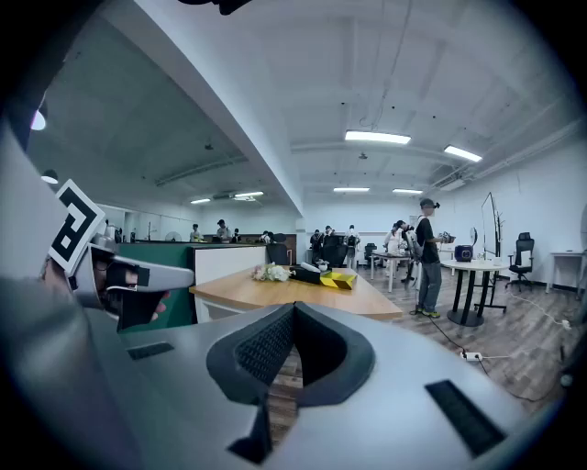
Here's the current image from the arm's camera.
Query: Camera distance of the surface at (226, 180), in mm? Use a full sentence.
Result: Relative to the camera, the surface at (226, 180) sits at a depth of 4705mm.
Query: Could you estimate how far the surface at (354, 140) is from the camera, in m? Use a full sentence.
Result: From the viewpoint of this photo, the surface at (354, 140) is 2.851m away.
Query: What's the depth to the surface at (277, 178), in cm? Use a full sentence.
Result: From the viewpoint of this photo, the surface at (277, 178) is 233.7cm away.
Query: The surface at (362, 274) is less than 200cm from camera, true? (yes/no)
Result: no
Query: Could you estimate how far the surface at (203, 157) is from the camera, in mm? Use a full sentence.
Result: In camera coordinates, the surface at (203, 157) has a depth of 3253mm.
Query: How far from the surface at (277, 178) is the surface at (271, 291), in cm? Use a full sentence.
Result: The surface at (271, 291) and the surface at (277, 178) sit about 209.9cm from each other.
